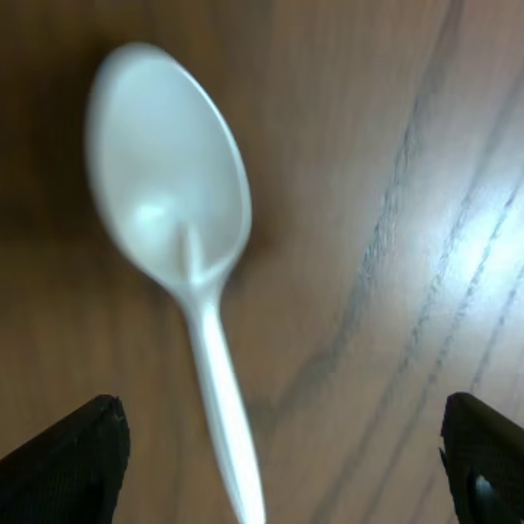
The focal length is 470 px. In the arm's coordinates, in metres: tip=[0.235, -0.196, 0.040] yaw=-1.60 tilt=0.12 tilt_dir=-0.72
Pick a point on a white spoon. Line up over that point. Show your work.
White spoon: pixel (169, 182)
Spot straight below the gripper: (263, 318)
Error right in the image: about -0.025 m
Error up in the image: about 0.042 m
Image right, in the arm's axes = (cos(yaw), sin(yaw)) = (cos(-1.60), sin(-1.60)) = (-0.029, -1.000)
Image up, in the arm's axes = (-sin(yaw), cos(yaw)) = (1.000, -0.029)
Move = error right * image right + error up * image up = -0.025 * (-0.029, -1.000) + 0.042 * (1.000, -0.029) = (0.043, 0.024) m
Goal = tip + move = (0.235, -0.196) + (0.043, 0.024) = (0.278, -0.172) m
Distance to move = sqrt(0.043^2 + 0.024^2) = 0.049 m
Lined up before the move (within 0.02 m)? 0.049 >= 0.02, so no
